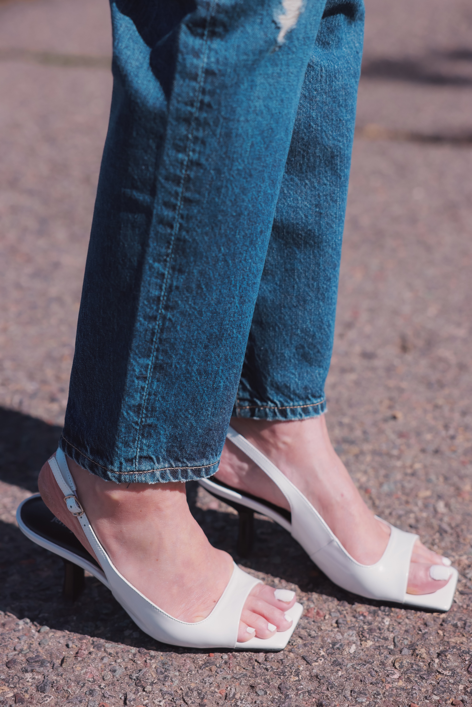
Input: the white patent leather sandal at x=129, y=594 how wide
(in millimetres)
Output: Best guess: 95 mm.
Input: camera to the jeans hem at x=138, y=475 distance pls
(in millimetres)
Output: Maybe 725 mm.
